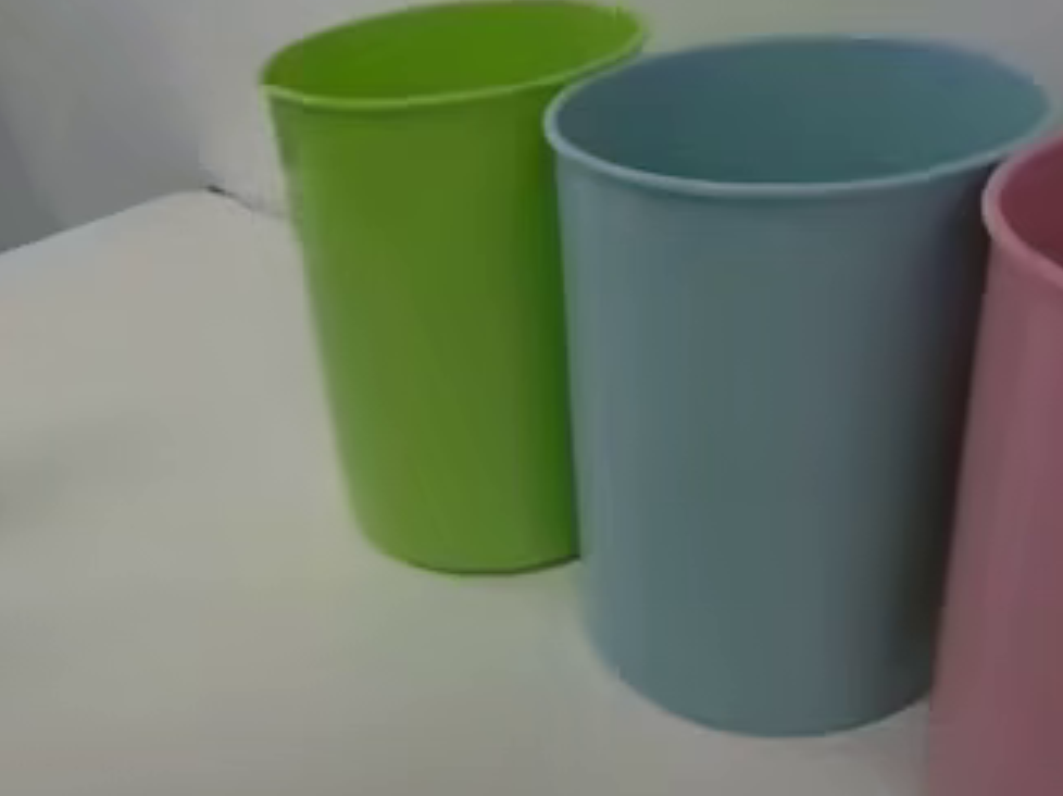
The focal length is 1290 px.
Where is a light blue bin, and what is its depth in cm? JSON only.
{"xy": [784, 376], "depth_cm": 39.8}
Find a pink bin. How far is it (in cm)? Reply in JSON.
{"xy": [1058, 536], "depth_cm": 32.7}
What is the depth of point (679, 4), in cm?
60.8
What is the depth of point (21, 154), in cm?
140.0
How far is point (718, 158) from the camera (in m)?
0.506
